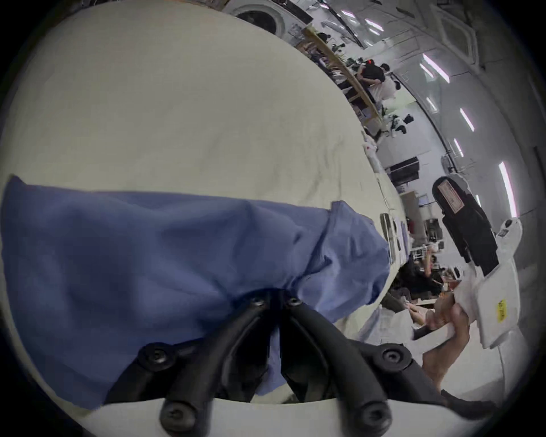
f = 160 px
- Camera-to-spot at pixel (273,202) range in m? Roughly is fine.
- About 0.15 meters.
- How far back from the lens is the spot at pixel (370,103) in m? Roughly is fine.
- About 1.41 meters.
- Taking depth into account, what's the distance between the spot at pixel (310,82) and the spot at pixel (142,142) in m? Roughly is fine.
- About 0.49 meters.
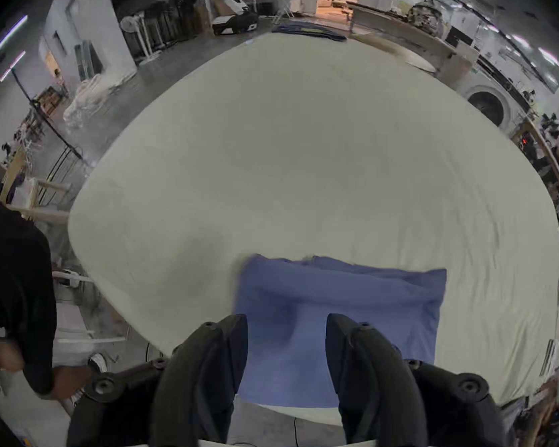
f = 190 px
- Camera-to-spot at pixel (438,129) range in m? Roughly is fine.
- About 0.33 meters.
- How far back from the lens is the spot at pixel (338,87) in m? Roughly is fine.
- About 0.32 meters.
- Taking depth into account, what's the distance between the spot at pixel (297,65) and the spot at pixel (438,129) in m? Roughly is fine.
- About 0.38 meters.
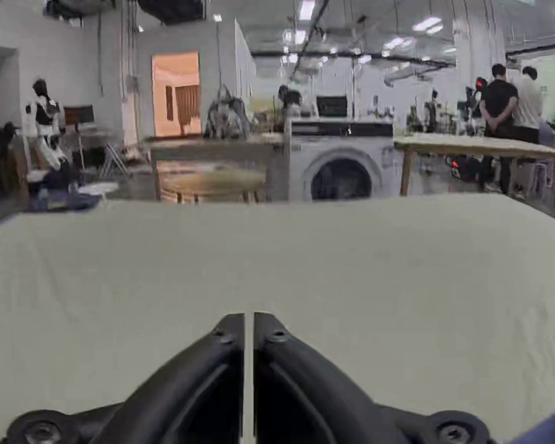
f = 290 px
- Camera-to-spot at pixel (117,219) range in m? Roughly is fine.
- About 0.84 meters.
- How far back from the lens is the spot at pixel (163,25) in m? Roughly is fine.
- About 5.24 meters.
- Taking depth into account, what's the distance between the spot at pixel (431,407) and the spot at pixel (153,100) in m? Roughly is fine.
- About 7.05 meters.
